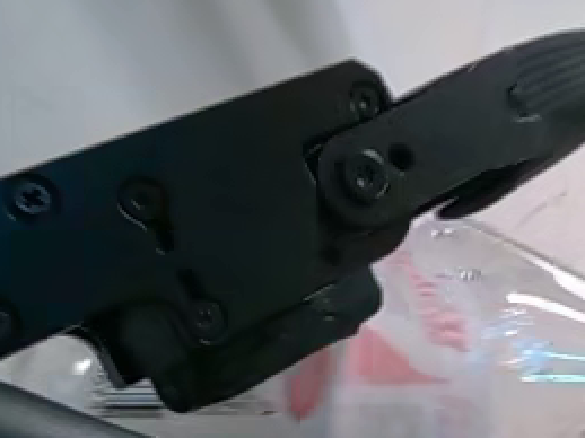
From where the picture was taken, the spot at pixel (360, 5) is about 0.36 m away.
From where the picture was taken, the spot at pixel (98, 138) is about 0.24 m away.
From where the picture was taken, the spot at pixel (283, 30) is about 0.32 m away.
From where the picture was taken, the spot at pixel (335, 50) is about 0.34 m away.
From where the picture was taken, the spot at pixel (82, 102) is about 0.24 m away.
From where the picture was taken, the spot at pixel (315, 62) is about 0.33 m away.
